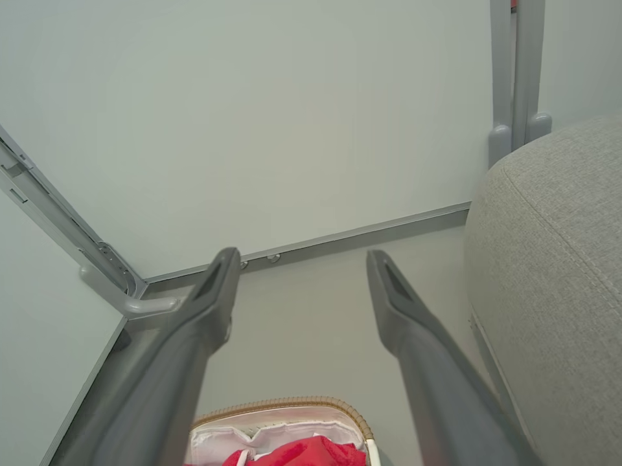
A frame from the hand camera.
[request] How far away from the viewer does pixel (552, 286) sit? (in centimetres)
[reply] 26.3 centimetres
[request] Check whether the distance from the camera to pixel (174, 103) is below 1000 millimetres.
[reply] Yep
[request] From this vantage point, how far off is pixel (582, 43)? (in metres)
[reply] 0.514 metres
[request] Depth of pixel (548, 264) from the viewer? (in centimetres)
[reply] 27.1 centimetres
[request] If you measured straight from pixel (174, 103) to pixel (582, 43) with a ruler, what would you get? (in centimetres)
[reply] 70.7 centimetres
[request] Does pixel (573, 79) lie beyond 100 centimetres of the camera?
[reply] Nope
